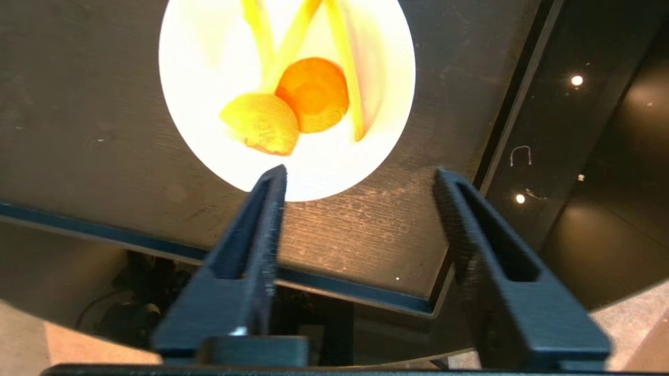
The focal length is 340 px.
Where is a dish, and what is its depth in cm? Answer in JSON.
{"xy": [208, 78], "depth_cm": 18.6}
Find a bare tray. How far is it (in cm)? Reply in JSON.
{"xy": [79, 105], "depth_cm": 22.6}
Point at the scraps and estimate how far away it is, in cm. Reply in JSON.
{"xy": [313, 94], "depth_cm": 19.5}
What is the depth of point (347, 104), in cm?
19.7
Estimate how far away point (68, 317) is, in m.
0.300
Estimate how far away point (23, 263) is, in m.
0.283
